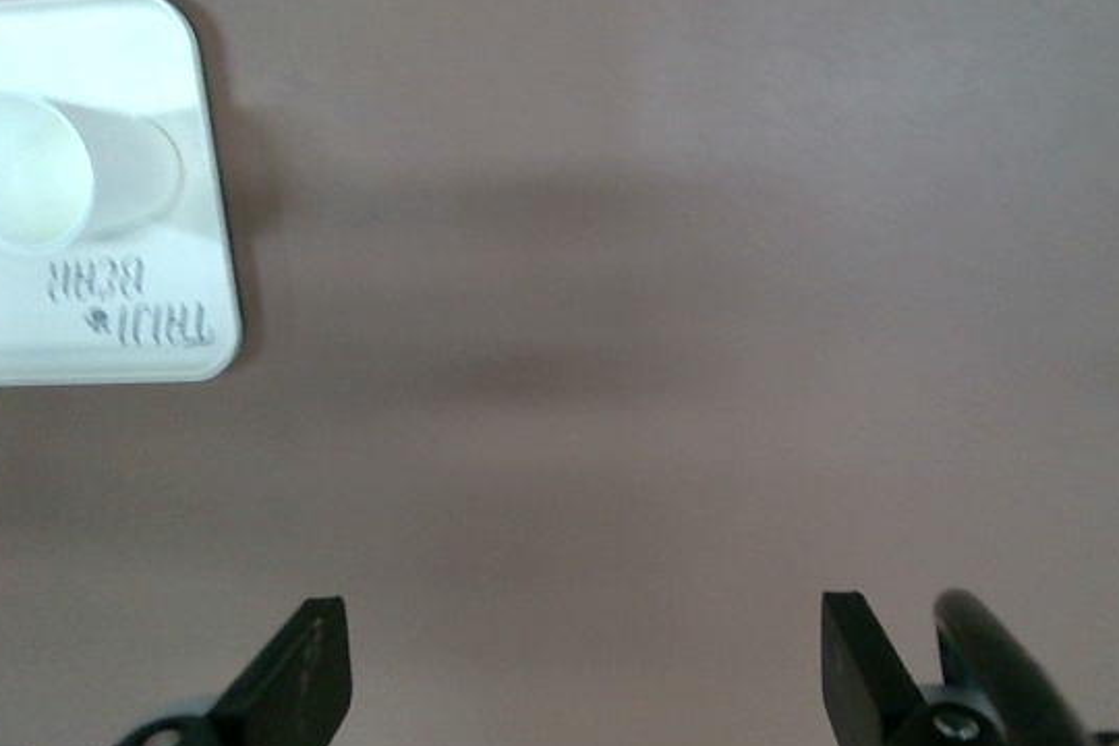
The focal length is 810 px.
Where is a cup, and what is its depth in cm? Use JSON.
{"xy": [63, 175], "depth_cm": 41.5}
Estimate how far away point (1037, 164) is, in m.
0.410
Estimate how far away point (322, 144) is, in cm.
44.8
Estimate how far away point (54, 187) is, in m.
0.415
